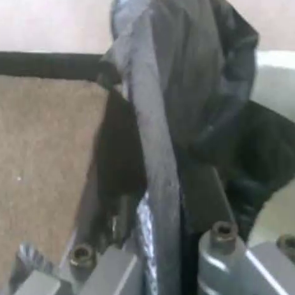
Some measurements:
Q: Which is more close to camera, the point at column 73, row 115 or the point at column 87, row 29?
A: point at column 87, row 29
Q: What's the camera's distance to the point at column 9, row 9? (Unit: centimeters)
A: 54.6
Q: Could you estimate how far the point at column 31, row 159 is from the camera? (Unit: centimeters)
A: 60.8
Q: Is the gap between the camera and the point at column 6, row 223 smaller than 110 centimetres?
A: yes
